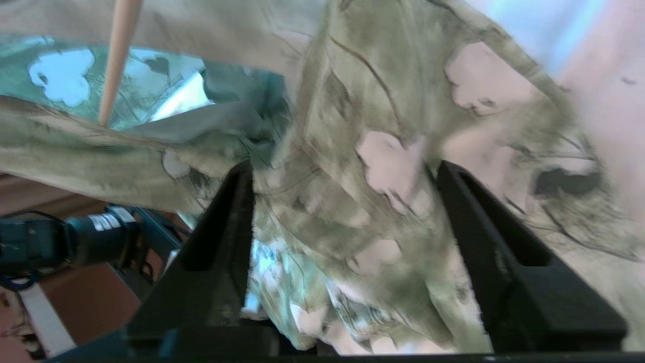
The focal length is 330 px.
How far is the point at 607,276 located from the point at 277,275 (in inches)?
10.19

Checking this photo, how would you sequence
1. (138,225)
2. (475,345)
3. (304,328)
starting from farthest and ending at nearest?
(138,225) → (304,328) → (475,345)

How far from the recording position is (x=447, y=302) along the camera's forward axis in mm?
222

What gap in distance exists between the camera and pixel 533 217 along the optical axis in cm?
17.9

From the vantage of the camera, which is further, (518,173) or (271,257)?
(271,257)

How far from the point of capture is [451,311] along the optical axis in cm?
22.4

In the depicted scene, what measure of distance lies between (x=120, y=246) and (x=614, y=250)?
64.3 cm

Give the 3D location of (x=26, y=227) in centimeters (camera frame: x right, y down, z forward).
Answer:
(-42.5, 6.4, 45.8)

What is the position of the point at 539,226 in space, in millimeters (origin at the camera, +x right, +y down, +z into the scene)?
(119, 24, 178)

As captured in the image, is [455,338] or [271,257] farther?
[271,257]

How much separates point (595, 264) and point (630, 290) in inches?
0.79

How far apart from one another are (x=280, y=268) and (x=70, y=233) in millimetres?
402

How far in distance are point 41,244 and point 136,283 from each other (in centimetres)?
15.7

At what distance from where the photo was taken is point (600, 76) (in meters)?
0.149

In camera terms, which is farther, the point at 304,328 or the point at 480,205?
the point at 304,328

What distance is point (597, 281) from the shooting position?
0.169 metres

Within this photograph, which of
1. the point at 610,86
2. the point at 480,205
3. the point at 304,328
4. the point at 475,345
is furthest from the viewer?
the point at 304,328

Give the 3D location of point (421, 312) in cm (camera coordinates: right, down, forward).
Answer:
(6.7, 9.0, 22.4)

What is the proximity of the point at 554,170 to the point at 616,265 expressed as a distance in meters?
0.057

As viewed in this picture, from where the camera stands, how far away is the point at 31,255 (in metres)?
0.452

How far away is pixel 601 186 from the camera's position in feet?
0.528

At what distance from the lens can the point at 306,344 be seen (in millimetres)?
330

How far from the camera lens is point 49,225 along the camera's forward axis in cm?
48.3
